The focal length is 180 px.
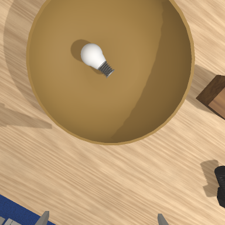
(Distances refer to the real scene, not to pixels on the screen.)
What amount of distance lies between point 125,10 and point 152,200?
0.249 m

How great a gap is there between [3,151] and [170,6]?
274 mm

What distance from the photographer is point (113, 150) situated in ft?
0.809

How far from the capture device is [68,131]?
0.197m

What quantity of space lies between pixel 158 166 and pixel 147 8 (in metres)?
0.192

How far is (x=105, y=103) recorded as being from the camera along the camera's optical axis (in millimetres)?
225

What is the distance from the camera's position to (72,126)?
8.07 inches

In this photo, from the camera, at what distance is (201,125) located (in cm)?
22.8

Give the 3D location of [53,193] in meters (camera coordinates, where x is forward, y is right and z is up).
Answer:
(0.274, -0.088, -0.122)

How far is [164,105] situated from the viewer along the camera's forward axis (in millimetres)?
199

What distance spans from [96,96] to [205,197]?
0.209m

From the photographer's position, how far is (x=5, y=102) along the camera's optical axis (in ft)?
0.784

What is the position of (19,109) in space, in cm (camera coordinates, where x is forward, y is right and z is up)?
(24.0, -12.3, 0.3)

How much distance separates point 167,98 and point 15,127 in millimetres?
202

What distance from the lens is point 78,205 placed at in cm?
27.6

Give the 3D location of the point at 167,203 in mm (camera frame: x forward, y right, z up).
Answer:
(264, 81, -132)

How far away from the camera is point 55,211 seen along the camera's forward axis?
283 mm
